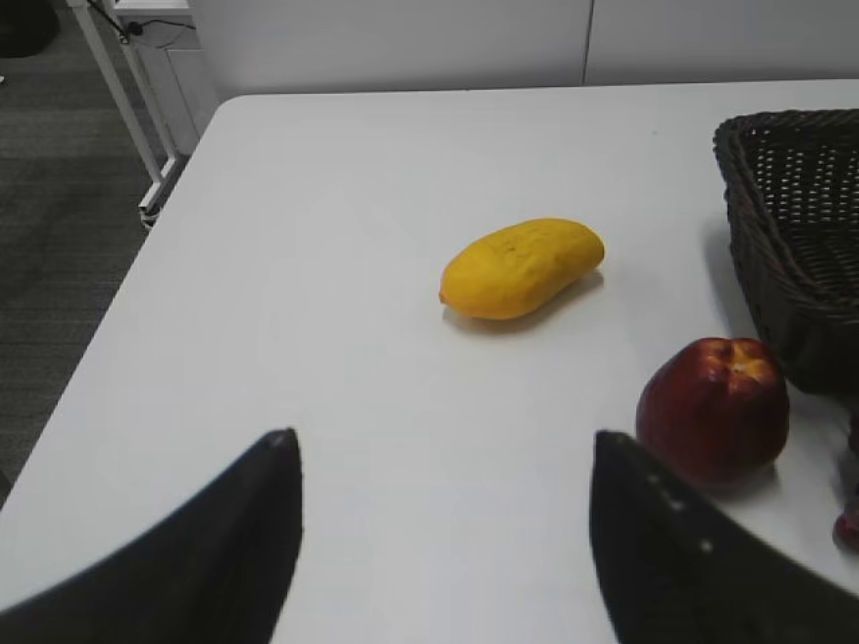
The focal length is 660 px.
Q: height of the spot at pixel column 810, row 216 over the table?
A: ~23 millimeters.
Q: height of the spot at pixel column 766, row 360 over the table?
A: ~76 millimeters.
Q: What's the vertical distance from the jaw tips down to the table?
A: ~246 millimeters.
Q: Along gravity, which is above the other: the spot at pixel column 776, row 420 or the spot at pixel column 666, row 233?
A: The spot at pixel column 776, row 420.
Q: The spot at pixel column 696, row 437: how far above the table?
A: ~44 millimeters.
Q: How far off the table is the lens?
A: ~355 millimeters.
